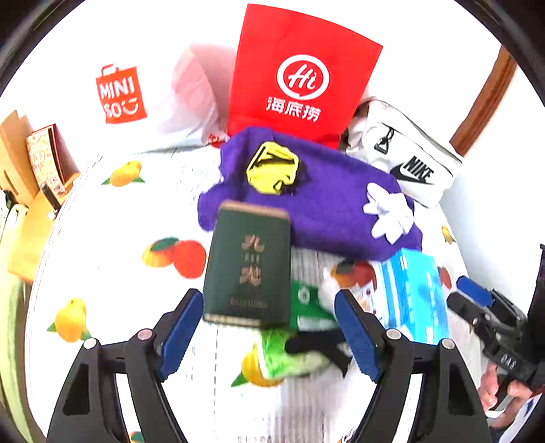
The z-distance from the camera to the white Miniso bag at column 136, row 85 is 17.9 cm.
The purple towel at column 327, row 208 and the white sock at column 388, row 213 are 10.2 cm apart.
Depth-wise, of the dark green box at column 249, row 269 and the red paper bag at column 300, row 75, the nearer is the dark green box.
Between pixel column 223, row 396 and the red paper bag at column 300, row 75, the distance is 44.7 cm.
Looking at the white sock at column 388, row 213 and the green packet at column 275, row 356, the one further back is the white sock.
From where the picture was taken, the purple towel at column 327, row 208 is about 32.9 cm away.
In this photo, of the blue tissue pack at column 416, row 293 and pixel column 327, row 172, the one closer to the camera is the blue tissue pack at column 416, row 293.
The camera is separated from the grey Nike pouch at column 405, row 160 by 36.4 cm.
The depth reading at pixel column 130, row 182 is 27.1 cm.
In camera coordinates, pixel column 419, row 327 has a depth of 19.5 cm.
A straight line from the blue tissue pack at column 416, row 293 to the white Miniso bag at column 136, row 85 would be 46.2 cm long.
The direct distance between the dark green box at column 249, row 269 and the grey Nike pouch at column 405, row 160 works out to 41.4 cm.
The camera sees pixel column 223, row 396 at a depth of 16.5 cm.
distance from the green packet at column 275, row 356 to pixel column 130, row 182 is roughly 31.7 cm
